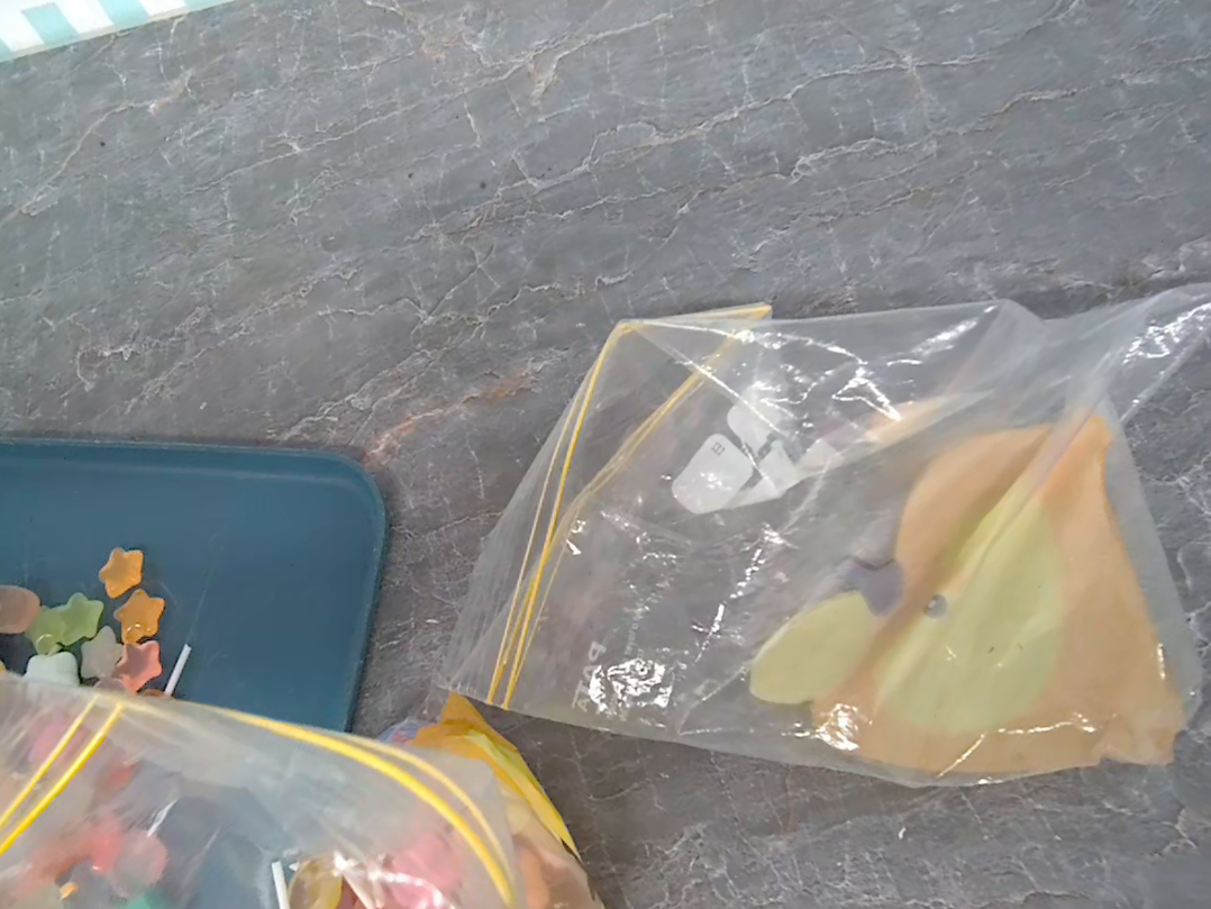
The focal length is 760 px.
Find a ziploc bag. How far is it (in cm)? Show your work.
Position in the image: (819, 553)
Endpoints: (830, 318), (853, 770)
Apparent size = √((853 - 830)² + (770 - 318)²) = 453 px
Real size ≈ 16.3 cm
Distance from the camera = focal length × real size / apparent size = 760 × 16.3 / 453 = 27.3 cm
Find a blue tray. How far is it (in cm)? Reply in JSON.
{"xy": [257, 529], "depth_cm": 33.5}
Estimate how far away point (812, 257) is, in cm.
31.4
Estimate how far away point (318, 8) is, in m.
0.452
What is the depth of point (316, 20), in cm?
44.8
